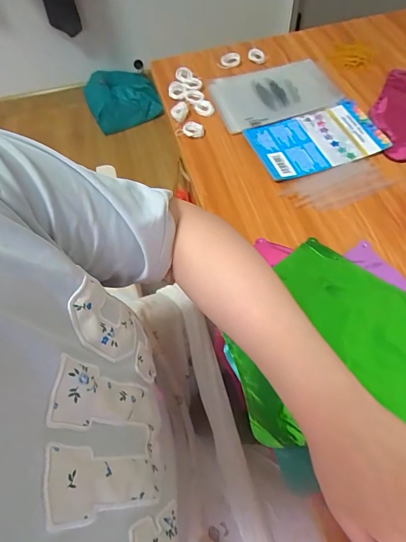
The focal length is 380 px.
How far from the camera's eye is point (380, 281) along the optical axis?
17.63 inches

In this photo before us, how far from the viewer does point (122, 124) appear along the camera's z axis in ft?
5.864

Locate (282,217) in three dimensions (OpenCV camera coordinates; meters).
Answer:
(0.107, -0.071, 0.508)

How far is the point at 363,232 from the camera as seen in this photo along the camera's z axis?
1.603 feet

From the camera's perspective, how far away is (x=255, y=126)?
1.964 ft

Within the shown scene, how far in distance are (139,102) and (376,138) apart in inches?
57.01

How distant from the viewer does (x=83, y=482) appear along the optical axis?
0.232m

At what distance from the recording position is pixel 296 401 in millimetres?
290

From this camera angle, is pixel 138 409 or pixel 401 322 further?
pixel 401 322

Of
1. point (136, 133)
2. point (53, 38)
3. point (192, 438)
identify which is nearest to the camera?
point (192, 438)

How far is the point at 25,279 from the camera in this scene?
0.252m

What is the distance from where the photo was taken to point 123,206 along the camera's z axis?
0.339 meters

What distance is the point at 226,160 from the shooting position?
1.875 feet

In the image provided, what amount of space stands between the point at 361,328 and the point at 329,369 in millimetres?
161

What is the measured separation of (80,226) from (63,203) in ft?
0.074

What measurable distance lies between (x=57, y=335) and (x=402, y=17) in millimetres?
906

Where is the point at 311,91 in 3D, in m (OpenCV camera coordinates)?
(0.178, -0.295, 0.620)

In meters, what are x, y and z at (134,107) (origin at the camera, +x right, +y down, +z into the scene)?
(-0.320, -0.768, 1.777)

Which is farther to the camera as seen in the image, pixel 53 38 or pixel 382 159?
pixel 53 38

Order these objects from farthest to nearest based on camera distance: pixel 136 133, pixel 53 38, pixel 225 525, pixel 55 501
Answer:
pixel 136 133, pixel 53 38, pixel 225 525, pixel 55 501

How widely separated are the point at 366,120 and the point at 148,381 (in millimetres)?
512

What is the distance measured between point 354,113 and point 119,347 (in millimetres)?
520

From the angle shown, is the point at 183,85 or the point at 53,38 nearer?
the point at 183,85
